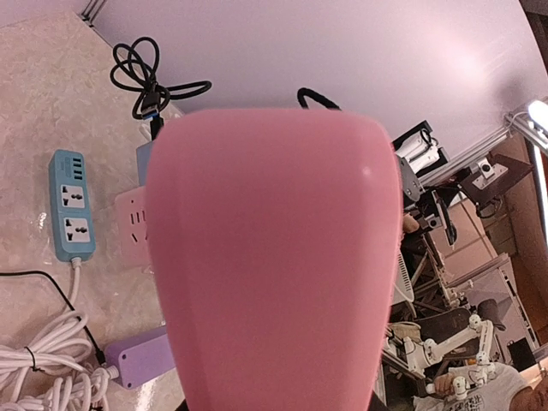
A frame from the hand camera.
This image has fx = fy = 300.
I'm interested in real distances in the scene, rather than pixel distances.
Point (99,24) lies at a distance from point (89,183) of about fifty-six centimetres.
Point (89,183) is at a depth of forty-one centimetres.
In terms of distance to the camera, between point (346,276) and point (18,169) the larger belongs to point (18,169).
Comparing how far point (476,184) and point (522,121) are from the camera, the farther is point (476,184).
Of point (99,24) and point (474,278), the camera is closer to point (99,24).
